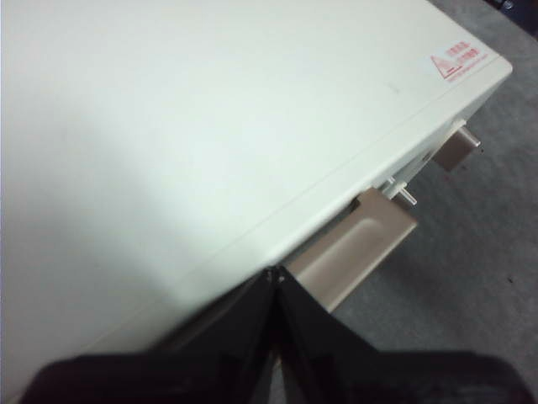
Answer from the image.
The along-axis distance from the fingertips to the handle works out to 3.5 cm.
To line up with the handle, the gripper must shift right.
